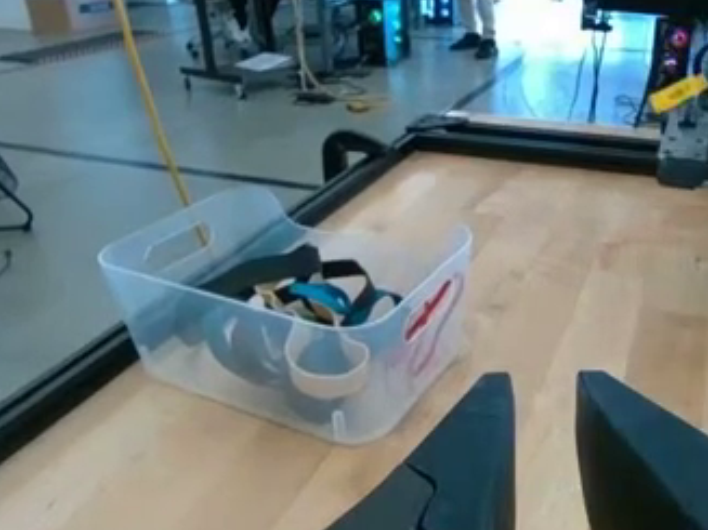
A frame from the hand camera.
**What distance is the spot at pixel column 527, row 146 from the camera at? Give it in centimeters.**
Around 77.2 centimeters

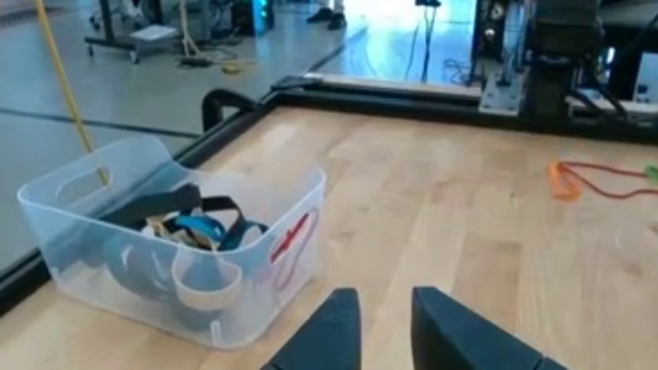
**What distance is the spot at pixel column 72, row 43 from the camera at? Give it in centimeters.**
Around 484.0 centimeters

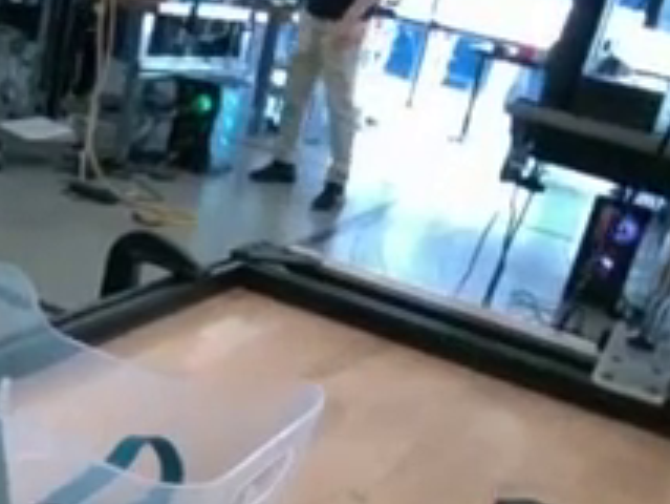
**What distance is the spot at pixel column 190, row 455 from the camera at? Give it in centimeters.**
Around 53.0 centimeters

